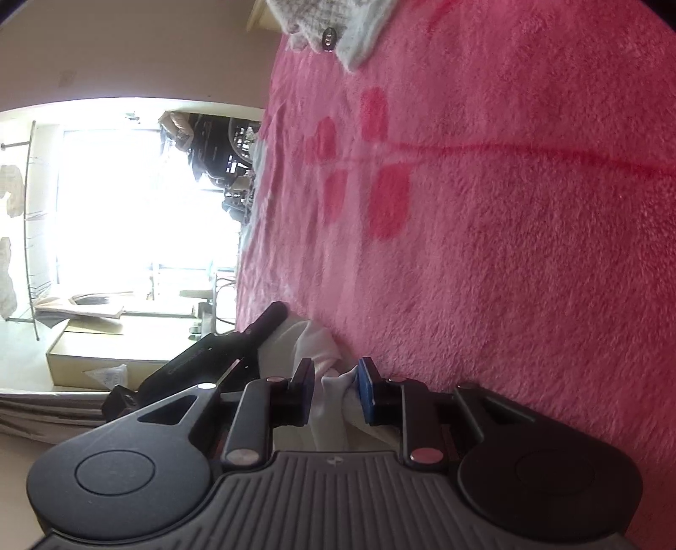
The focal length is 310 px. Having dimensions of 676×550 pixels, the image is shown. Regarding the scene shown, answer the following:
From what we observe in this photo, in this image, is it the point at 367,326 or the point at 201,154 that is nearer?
the point at 367,326

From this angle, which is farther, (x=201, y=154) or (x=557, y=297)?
(x=201, y=154)

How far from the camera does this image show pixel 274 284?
1.126 feet

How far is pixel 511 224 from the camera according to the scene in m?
0.087

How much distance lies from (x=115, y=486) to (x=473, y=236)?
12.2 cm

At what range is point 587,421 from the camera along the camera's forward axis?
0.061 m

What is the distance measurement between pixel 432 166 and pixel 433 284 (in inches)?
1.91

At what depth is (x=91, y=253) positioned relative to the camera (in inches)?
90.70

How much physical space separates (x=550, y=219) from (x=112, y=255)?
3.214 metres

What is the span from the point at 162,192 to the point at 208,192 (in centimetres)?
44.9

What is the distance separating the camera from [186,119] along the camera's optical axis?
4.475ft

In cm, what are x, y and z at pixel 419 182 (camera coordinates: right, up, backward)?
(3.6, 4.6, -12.8)

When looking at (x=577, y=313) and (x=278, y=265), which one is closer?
(x=577, y=313)

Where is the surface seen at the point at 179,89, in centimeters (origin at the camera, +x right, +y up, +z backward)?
(-68.3, 87.4, -104.8)

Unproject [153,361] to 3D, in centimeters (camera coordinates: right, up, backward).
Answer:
(-113.6, -44.2, -169.9)

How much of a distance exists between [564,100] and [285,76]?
1.335 ft

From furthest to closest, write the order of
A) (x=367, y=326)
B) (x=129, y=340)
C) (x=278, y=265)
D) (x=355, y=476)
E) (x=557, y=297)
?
(x=129, y=340)
(x=278, y=265)
(x=367, y=326)
(x=557, y=297)
(x=355, y=476)

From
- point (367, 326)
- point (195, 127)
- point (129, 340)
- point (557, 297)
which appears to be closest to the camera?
point (557, 297)

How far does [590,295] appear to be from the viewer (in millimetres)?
64

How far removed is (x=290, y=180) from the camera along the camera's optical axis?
1.014 feet

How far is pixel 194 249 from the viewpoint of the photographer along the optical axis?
9.232 ft

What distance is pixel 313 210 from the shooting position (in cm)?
25.0

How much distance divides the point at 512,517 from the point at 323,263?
0.658 ft
